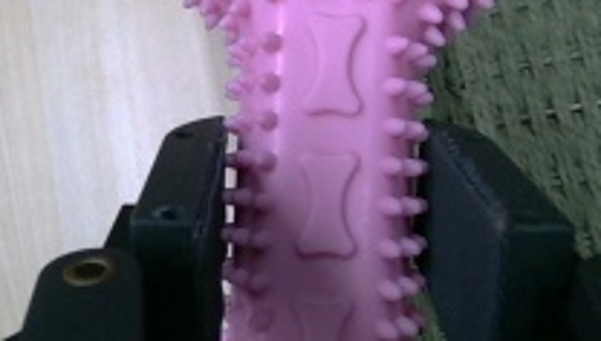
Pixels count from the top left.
From where the picture was taken, the pink spiky bone toy at (336, 134) is about 8 centimetres away.
From where the picture was taken, the spot at pixel (128, 108) is about 29 centimetres away.
From where the picture was taken, the spot at pixel (284, 88) is about 8 centimetres away.
From where the picture was taken, the spot at pixel (122, 310) is about 6 centimetres away.
From where the picture was taken, the spot at pixel (570, 137) is about 25 centimetres away.
From where the picture was taken, the spot at pixel (221, 108) is about 28 centimetres away.
The distance from the camera to the spot at pixel (296, 30) is 8 centimetres.
The segment joining the spot at pixel (128, 108) and the spot at pixel (296, 30) has a length of 22 centimetres.
